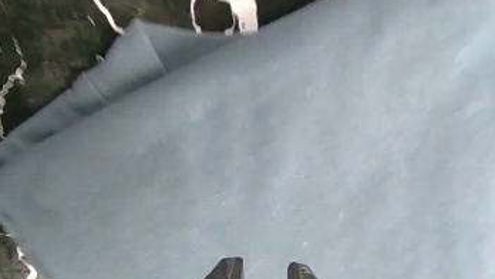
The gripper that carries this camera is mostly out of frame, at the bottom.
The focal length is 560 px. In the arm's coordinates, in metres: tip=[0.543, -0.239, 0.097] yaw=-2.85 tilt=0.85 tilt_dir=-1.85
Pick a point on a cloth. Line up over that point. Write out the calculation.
Cloth: pixel (379, 140)
Going straight down, the gripper lands at: (185, 231)
Error right in the picture ~ 0.080 m
Error up in the picture ~ 0.030 m
Picture right, in the arm's axes = (cos(yaw), sin(yaw)) = (cos(-2.85), sin(-2.85)) = (-0.958, -0.287)
Picture up, in the arm's axes = (-sin(yaw), cos(yaw)) = (0.287, -0.958)
Move = error right * picture right + error up * picture up = 0.080 * (-0.958, -0.287) + 0.030 * (0.287, -0.958) = (-0.068, -0.052) m
Target = tip + move = (0.543, -0.239) + (-0.068, -0.052) = (0.475, -0.291) m
Distance to move = sqrt((-0.068)**2 + (-0.052)**2) = 0.086 m
Lined up before the move (within 0.02 m)? 0.086 >= 0.02, so no
